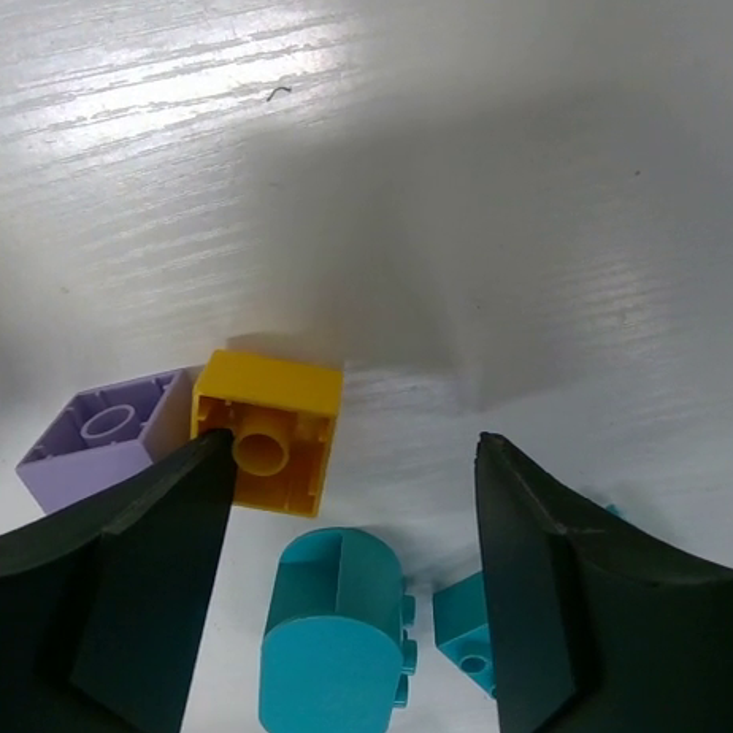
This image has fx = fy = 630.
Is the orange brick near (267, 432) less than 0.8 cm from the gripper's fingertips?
No
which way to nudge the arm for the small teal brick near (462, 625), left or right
right
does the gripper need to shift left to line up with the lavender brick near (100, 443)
Yes
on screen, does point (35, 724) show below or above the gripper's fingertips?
Below
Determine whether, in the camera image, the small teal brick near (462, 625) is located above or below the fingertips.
Below
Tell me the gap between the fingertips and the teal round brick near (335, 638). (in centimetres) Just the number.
5.2
